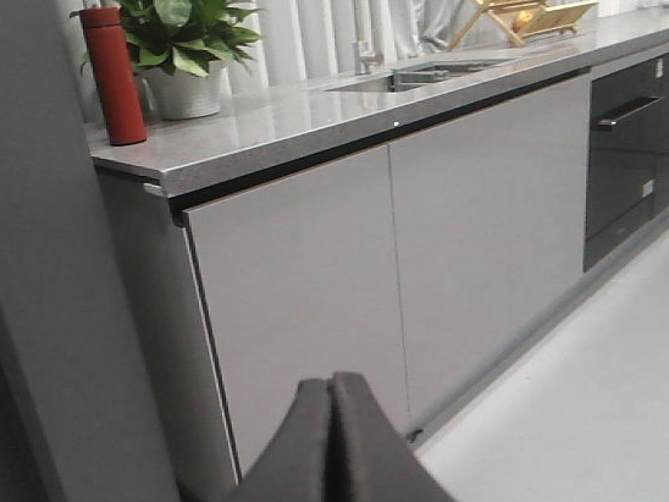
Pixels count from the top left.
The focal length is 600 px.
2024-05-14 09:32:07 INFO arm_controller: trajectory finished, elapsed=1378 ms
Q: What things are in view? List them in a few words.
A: Cabinets, countertop, plant, red cylinder, sink, faucet, wooden rack, dark appliance
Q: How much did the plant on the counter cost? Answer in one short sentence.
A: The photo can't show what the plant cost.
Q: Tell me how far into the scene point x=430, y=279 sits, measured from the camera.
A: It's about 1422 millimeters away.
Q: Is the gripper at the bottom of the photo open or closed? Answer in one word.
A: Closed
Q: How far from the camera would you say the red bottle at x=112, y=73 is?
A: It's about 1072 millimeters away.
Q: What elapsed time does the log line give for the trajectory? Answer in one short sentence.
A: The elapsed time was 1378 ms.
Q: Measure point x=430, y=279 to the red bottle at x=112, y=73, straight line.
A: I'd say 811 millimeters.
